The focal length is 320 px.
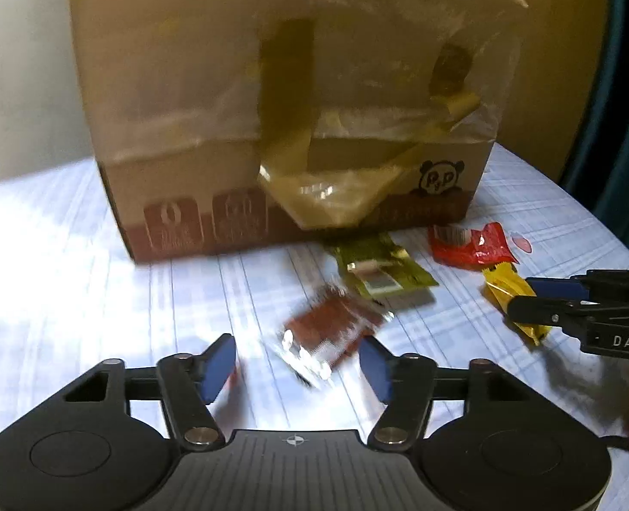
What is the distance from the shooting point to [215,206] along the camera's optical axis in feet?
0.615

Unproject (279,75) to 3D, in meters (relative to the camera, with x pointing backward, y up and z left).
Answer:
(-0.146, 0.091, 0.017)

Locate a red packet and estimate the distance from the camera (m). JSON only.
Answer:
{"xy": [469, 245], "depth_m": 0.251}

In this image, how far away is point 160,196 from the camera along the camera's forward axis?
0.169 meters

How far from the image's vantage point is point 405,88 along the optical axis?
6.65 inches

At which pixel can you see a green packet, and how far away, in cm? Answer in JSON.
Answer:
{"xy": [382, 270], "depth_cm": 20.6}

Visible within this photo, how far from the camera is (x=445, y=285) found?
218 mm

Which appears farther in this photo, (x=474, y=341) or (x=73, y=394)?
(x=474, y=341)

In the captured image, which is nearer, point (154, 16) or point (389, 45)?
point (154, 16)

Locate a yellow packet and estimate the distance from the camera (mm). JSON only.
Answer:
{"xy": [508, 282], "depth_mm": 203}

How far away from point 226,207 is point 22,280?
0.597ft

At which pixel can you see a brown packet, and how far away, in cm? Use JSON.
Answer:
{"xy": [329, 331], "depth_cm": 18.3}

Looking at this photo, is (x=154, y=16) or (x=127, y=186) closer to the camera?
(x=154, y=16)

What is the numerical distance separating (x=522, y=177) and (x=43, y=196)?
0.608 m

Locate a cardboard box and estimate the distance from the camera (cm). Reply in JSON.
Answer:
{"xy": [286, 103], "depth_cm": 15.7}

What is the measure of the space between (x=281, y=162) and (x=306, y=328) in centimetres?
9.4

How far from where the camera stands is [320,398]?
0.153 meters

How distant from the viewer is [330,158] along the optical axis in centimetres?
17.9

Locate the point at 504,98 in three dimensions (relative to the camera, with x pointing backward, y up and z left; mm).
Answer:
(-194, 119, -146)

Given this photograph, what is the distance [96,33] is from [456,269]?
27.2cm

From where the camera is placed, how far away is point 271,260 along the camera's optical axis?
8.62 inches

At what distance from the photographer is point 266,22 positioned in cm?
12.4
